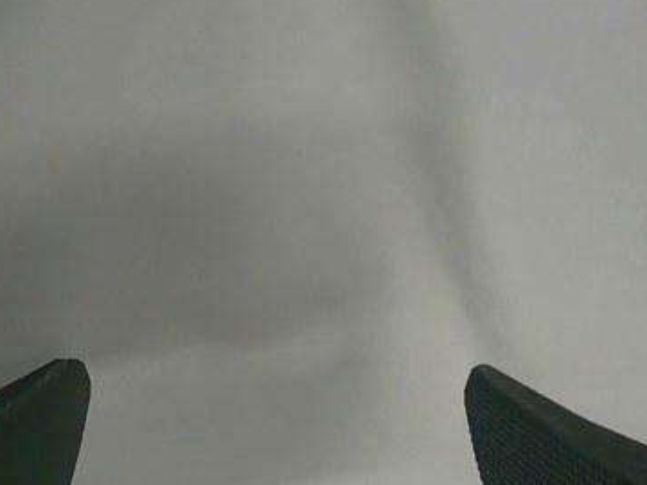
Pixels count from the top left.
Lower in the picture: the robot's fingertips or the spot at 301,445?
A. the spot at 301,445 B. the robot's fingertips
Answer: A
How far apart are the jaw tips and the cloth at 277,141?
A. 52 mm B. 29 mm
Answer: A
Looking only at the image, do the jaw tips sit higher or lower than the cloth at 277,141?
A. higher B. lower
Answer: B
